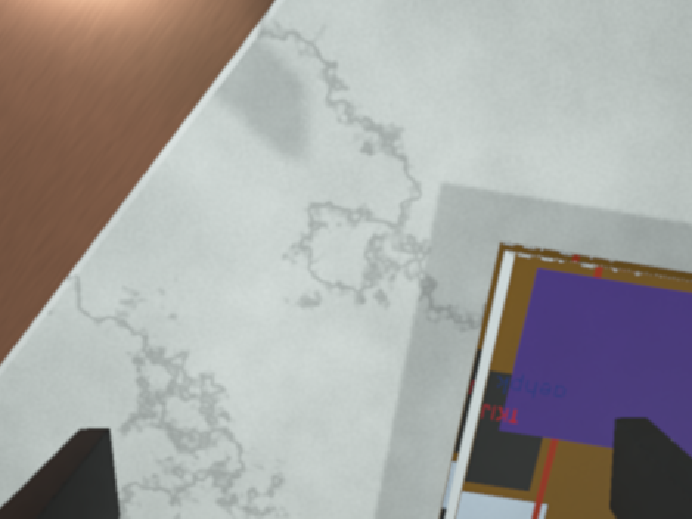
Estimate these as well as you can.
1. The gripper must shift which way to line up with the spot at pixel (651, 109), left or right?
right
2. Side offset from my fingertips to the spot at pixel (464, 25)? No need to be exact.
right: 25 millimetres
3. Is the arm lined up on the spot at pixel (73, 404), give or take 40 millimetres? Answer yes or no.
no
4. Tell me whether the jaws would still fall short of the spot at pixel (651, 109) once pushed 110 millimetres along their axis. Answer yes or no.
no
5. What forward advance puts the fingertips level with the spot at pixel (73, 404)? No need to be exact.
56 millimetres
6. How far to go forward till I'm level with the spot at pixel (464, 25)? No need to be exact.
57 millimetres
